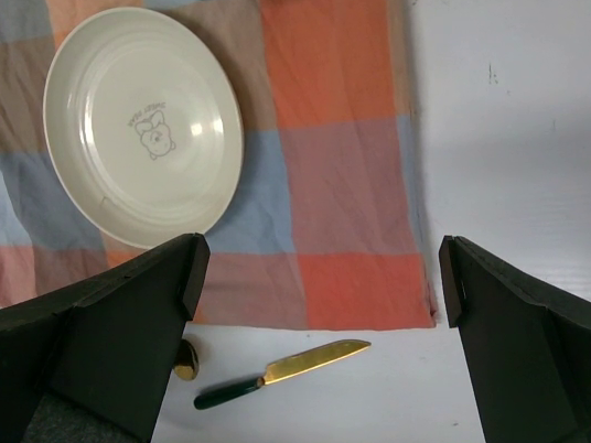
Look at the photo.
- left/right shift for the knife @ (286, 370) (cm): left by 4.2
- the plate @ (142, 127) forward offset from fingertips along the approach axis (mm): 202
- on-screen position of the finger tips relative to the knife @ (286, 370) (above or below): above
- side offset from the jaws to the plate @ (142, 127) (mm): left by 167
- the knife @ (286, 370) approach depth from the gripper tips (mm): 45
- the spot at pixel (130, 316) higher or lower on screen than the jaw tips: lower
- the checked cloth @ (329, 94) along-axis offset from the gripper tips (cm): 17.5
